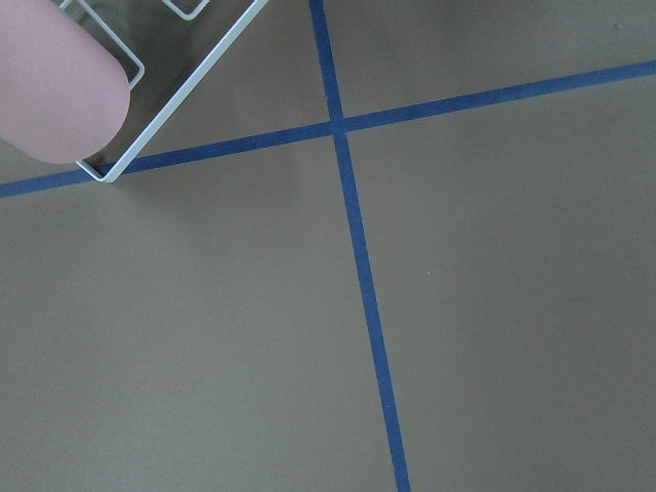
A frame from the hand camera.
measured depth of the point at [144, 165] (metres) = 0.343
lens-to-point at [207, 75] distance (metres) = 0.339
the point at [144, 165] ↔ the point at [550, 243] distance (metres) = 0.296
